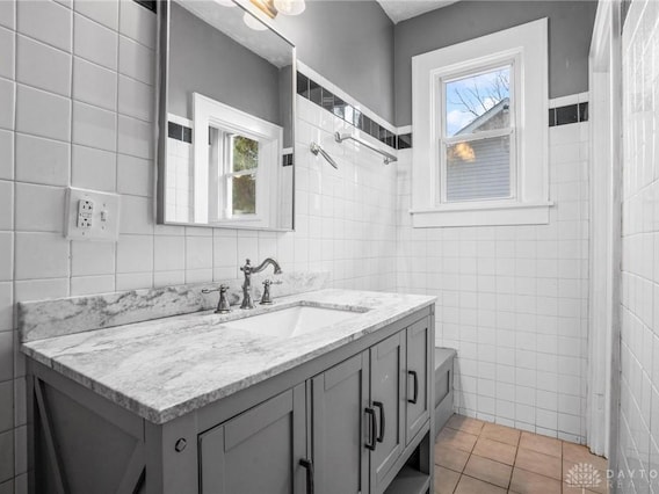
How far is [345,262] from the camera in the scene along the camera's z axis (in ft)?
6.97

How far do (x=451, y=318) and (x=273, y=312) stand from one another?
156 centimetres

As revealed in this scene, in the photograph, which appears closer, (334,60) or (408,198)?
(334,60)

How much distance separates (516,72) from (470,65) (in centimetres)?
29

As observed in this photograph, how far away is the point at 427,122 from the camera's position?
2611 millimetres

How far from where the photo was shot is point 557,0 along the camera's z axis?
220 centimetres

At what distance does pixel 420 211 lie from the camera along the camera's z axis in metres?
2.62

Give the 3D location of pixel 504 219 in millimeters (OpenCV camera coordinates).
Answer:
(1100, -172, 2350)

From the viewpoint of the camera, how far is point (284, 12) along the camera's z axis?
164 centimetres

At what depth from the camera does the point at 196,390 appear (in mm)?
598

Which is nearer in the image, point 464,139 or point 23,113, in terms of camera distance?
point 23,113

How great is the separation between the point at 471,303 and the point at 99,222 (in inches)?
86.8

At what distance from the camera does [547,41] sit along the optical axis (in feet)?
7.32

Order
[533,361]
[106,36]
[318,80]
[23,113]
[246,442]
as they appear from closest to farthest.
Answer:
[246,442] → [23,113] → [106,36] → [318,80] → [533,361]

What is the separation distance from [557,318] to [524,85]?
144cm

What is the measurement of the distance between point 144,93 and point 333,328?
2.95 feet

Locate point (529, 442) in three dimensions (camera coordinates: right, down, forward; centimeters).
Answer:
(116, 113, 216)

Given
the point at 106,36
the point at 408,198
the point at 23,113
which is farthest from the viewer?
the point at 408,198

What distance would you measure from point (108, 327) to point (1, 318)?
0.75 feet

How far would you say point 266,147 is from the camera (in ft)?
5.07

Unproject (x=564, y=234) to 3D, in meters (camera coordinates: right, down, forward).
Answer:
(1.37, -0.07, 2.18)

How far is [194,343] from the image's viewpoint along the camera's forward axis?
0.87 metres

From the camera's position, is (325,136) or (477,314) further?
(477,314)
